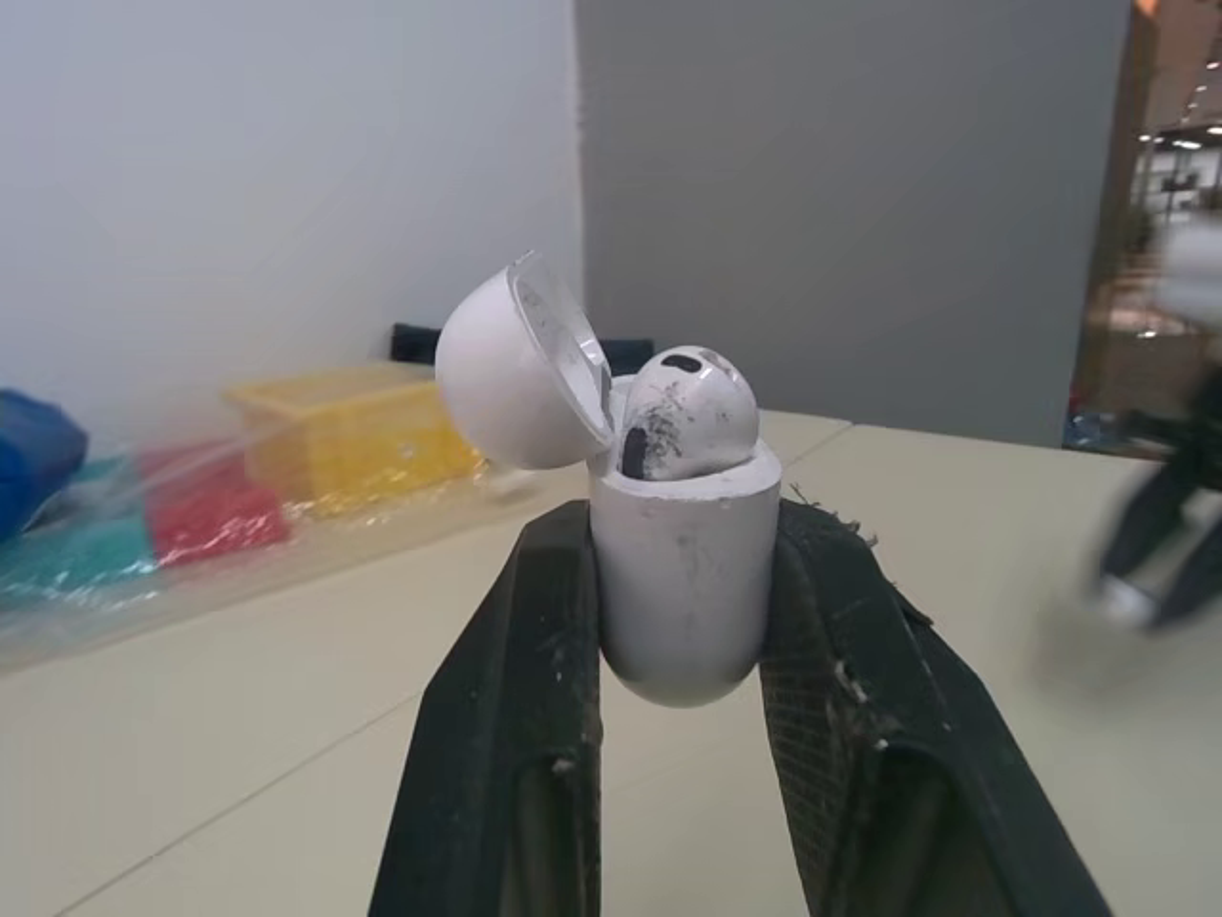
depth from camera for the lid near (524, 373)
Answer:
2.8 inches
need width of the earbud near (690, 409)
Answer:
0.5 inches
How far are the earbud near (690, 409) and the lid near (524, 373) from each other?
Answer:
0.7 inches
At what distance from the camera does the earbud near (690, 409) appear?
Answer:
2.9 inches
